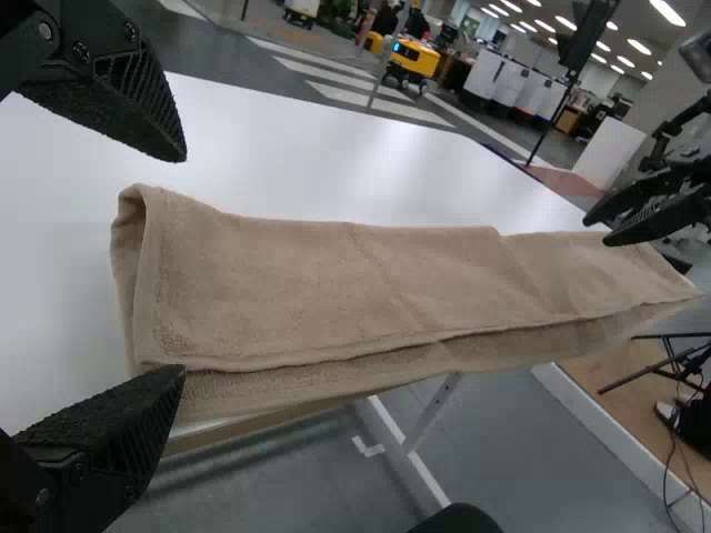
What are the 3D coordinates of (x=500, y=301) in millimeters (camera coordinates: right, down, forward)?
(137, 37, 409)

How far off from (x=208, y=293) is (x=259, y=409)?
0.083 m

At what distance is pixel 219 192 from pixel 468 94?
8.818 meters

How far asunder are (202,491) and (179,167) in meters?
0.813

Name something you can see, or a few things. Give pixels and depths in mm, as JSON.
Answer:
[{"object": "towel", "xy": [333, 278], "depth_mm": 338}]

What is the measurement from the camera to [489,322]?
1.225 feet

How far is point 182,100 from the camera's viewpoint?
568 millimetres

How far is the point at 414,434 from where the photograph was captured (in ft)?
3.657

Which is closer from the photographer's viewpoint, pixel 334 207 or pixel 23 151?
pixel 23 151

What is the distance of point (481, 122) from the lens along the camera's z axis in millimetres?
7306

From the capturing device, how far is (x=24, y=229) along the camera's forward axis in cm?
27.5

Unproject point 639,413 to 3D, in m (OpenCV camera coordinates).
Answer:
(1.069, 0.570, 1.622)

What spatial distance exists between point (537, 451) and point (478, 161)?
1.035 m

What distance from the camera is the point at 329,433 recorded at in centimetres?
117.8

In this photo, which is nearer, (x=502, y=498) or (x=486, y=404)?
(x=502, y=498)

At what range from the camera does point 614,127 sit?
5.941m

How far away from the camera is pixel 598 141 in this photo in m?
6.160

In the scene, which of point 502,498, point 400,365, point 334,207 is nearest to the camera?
point 400,365
